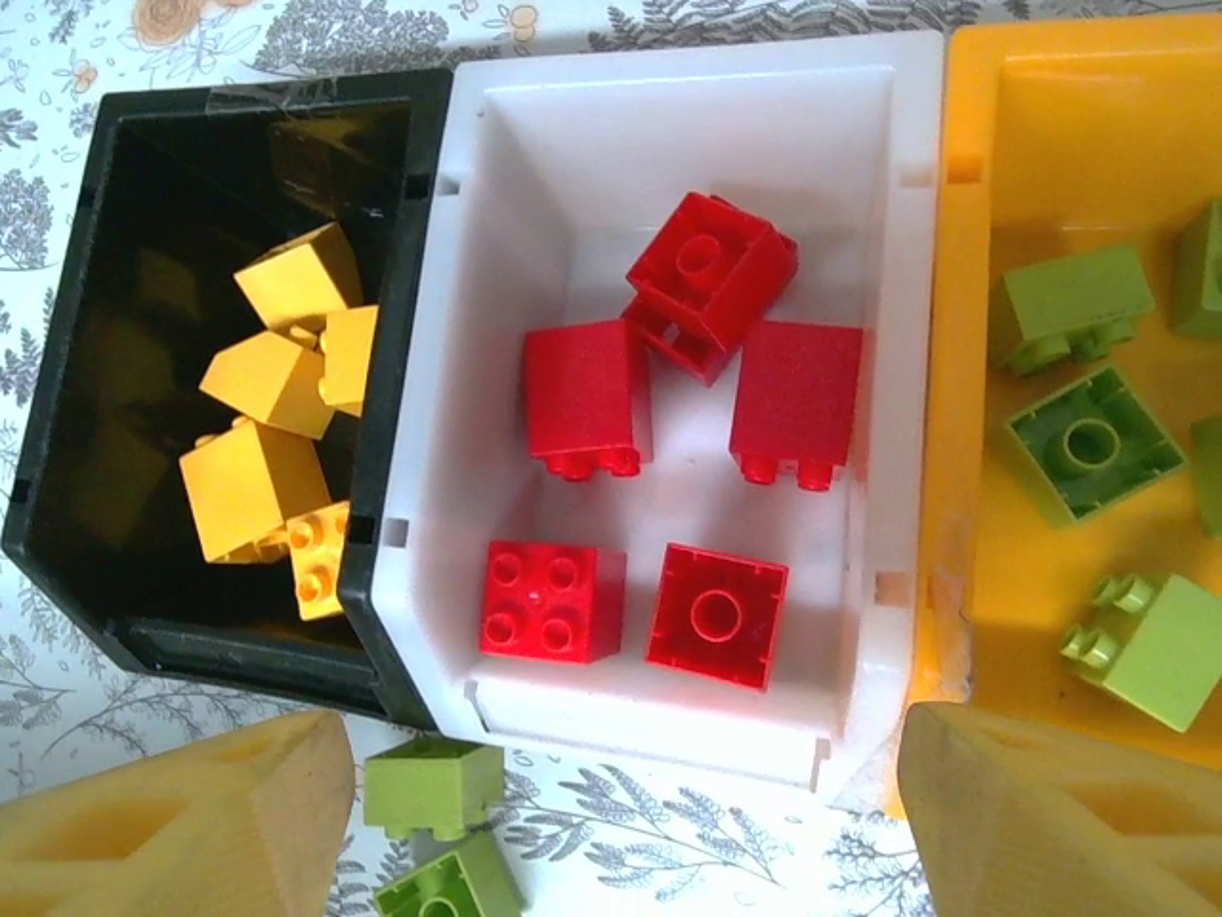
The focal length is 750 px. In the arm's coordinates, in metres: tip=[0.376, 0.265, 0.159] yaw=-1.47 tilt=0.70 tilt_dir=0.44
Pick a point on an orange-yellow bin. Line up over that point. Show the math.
Orange-yellow bin: pixel (1012, 191)
Where the gripper would land: (727, 679)
Gap right in the picture ≈ 0.083 m
Gap up in the picture ≈ 0.126 m
Picture right, in the arm's axes = (cos(yaw), sin(yaw)) = (cos(-1.47), sin(-1.47)) = (0.101, -0.995)
Picture up, in the arm's axes = (-sin(yaw), cos(yaw)) = (0.995, 0.101)
Move = gap right × picture right + gap up × picture up = 0.083 × (0.101, -0.995) + 0.126 × (0.995, 0.101) = (0.134, -0.070) m
New position = tip + move = (0.376, 0.265) + (0.134, -0.070) = (0.510, 0.195) m
Distance to move = √(0.134² + (-0.070)²) = 0.151 m
Lined up before moving (within 0.02 m)? 0.151 ≥ 0.02, so no
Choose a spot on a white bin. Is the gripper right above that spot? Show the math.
White bin: pixel (669, 115)
Where the gripper would land: (727, 679)
Gap right in the picture ≈ -0.004 m
Gap up in the picture ≈ 0.140 m
Picture right, in the arm's axes = (cos(yaw), sin(yaw)) = (cos(-1.47), sin(-1.47)) = (0.101, -0.995)
Picture up, in the arm's axes = (-sin(yaw), cos(yaw)) = (0.995, 0.101)
Move = gap right × picture right + gap up × picture up = -0.004 × (0.101, -0.995) + 0.140 × (0.995, 0.101) = (0.139, 0.018) m
New position = tip + move = (0.376, 0.265) + (0.139, 0.018) = (0.515, 0.283) m
Distance to move = √(0.139² + 0.018²) = 0.140 m
Lined up (within 0.02 m)? 0.140 ≥ 0.02, so no
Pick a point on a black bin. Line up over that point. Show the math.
Black bin: pixel (48, 516)
Where the gripper would land: (727, 679)
Gap right in the picture ≈ -0.188 m
Gap up in the picture ≈ 0.046 m
Picture right, in the arm's axes = (cos(yaw), sin(yaw)) = (cos(-1.47), sin(-1.47)) = (0.101, -0.995)
Picture up, in the arm's axes = (-sin(yaw), cos(yaw)) = (0.995, 0.101)
Move = gap right × picture right + gap up × picture up = -0.188 × (0.101, -0.995) + 0.046 × (0.995, 0.101) = (0.027, 0.192) m
New position = tip + move = (0.376, 0.265) + (0.027, 0.192) = (0.403, 0.457) m
Distance to move = √(0.027² + 0.192²) = 0.194 m
Lined up before moving (within 0.02 m)? 0.194 ≥ 0.02, so no
